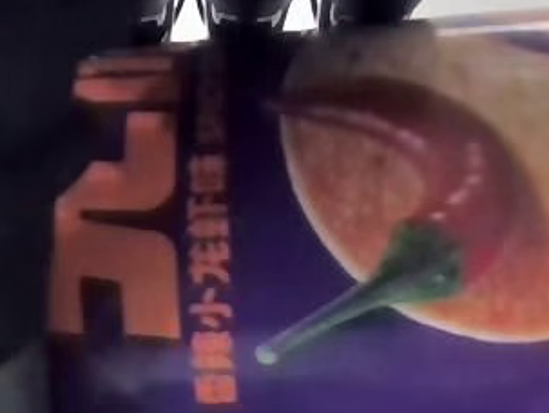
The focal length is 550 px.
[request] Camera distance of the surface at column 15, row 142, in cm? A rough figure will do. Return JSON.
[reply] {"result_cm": 5}
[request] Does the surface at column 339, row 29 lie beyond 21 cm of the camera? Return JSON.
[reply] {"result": false}
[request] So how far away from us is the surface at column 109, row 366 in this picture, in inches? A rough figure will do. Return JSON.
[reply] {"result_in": 3}
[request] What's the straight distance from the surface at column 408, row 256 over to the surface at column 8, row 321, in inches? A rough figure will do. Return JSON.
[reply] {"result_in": 2}
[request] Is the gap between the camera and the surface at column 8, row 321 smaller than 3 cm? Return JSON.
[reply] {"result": false}
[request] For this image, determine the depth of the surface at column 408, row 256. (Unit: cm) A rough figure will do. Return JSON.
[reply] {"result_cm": 8}
